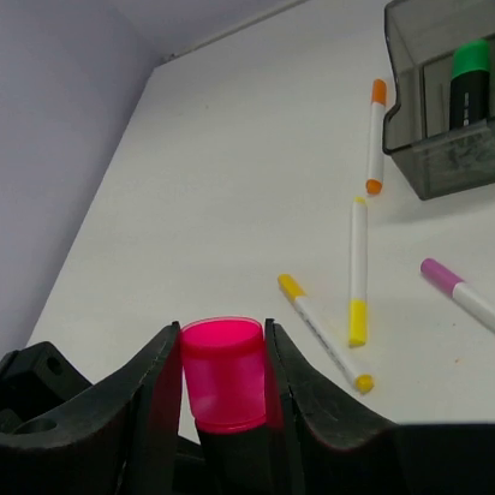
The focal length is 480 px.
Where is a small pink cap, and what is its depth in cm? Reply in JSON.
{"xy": [436, 273], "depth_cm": 31.3}
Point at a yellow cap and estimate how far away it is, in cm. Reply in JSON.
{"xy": [292, 291], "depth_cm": 37.9}
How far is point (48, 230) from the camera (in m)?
0.664
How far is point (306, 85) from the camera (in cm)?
50.1
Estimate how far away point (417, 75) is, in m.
0.400
